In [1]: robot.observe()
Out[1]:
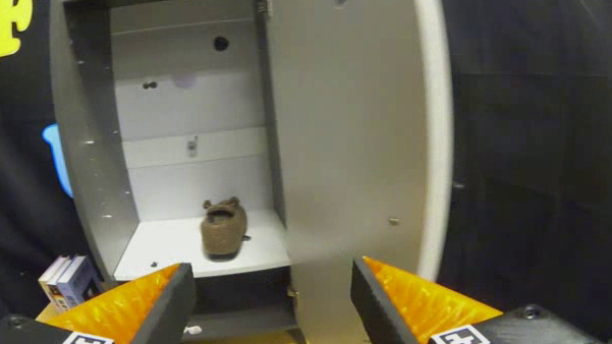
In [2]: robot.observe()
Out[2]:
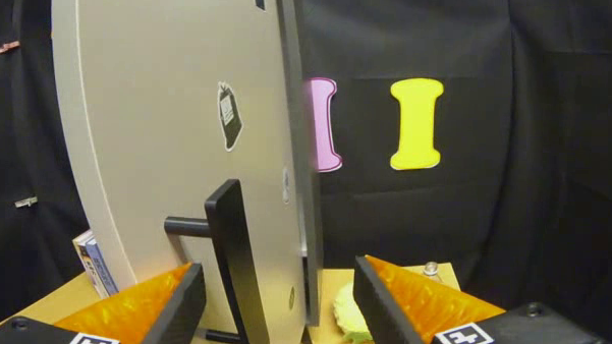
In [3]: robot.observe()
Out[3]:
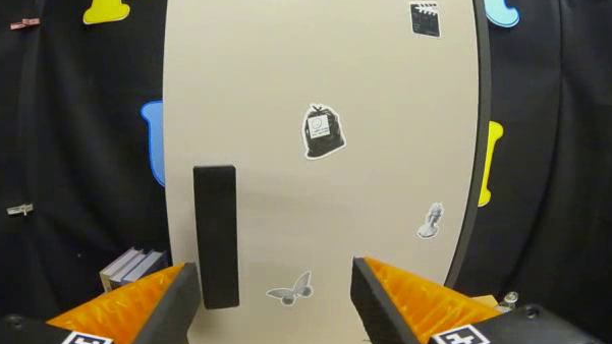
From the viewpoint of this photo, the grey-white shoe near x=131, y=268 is 57.8 centimeters away.
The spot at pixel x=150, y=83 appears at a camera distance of 78.3 centimeters.
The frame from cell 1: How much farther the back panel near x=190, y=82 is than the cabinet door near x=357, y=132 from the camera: 40.3 centimeters.
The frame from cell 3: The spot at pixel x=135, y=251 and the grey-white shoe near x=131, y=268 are 7.9 centimeters apart.
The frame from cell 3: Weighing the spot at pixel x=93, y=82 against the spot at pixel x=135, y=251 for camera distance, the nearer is the spot at pixel x=135, y=251.
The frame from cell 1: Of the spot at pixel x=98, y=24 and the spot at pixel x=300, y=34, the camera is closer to the spot at pixel x=300, y=34.
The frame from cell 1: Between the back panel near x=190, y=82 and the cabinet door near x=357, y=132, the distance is 54.0 centimeters.
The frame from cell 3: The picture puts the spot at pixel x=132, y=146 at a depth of 82.7 centimeters.
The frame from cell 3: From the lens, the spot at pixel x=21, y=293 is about 73.8 centimeters away.
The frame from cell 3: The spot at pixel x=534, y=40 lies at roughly 77.8 centimeters from the camera.
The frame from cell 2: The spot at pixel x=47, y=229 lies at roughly 101.2 centimeters from the camera.
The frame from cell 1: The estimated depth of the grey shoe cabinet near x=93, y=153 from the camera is 50.4 centimeters.
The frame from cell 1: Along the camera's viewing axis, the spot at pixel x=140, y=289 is 11.4 centimeters out.
